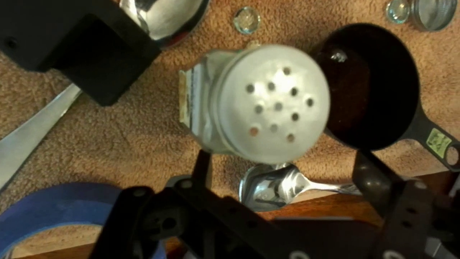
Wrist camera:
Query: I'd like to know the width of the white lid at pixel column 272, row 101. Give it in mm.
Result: Roughly 40 mm
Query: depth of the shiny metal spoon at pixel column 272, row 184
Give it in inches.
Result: Roughly 7.4 in
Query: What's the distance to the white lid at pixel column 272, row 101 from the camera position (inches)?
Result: Roughly 3.4 in
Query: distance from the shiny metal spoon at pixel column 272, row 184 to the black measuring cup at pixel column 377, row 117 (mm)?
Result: Roughly 104 mm
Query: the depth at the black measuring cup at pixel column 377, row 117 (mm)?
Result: Roughly 211 mm
